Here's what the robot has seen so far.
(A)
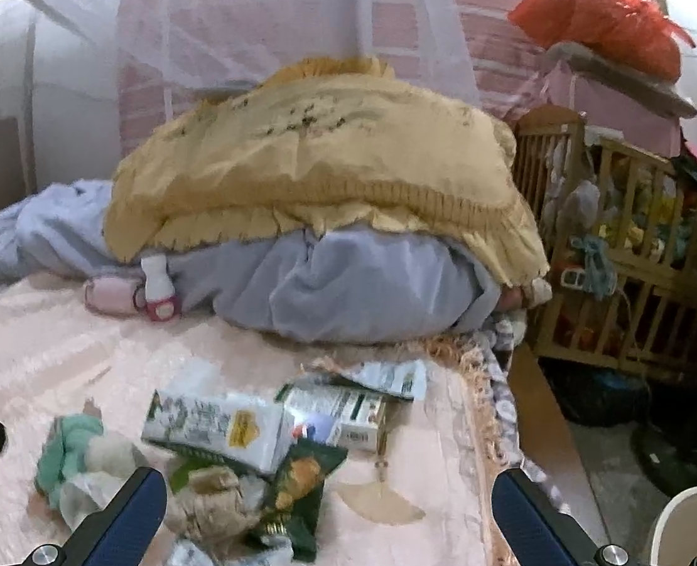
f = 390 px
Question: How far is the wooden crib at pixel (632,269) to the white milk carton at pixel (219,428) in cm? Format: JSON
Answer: {"answer_cm": 105.5}

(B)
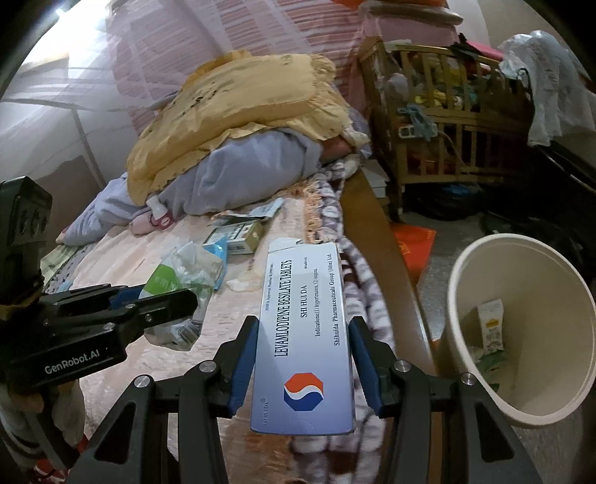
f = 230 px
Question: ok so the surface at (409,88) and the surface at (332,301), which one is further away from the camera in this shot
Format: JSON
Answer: {"answer": "surface at (409,88)"}

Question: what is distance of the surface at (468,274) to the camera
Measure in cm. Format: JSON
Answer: {"answer_cm": 24.4}

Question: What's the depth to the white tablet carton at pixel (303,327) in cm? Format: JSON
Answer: {"answer_cm": 10.8}

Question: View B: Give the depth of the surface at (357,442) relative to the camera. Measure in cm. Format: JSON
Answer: {"answer_cm": 12.6}

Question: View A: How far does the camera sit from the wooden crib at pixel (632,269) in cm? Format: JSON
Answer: {"answer_cm": 84.4}

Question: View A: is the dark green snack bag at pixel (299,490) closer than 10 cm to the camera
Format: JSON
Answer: {"answer": false}

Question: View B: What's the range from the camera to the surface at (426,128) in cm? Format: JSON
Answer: {"answer_cm": 67.6}

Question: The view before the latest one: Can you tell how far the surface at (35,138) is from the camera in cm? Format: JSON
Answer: {"answer_cm": 152.0}

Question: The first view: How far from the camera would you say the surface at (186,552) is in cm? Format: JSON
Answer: {"answer_cm": 17.7}

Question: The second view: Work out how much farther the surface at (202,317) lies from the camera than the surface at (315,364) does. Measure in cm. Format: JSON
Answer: {"answer_cm": 5.7}

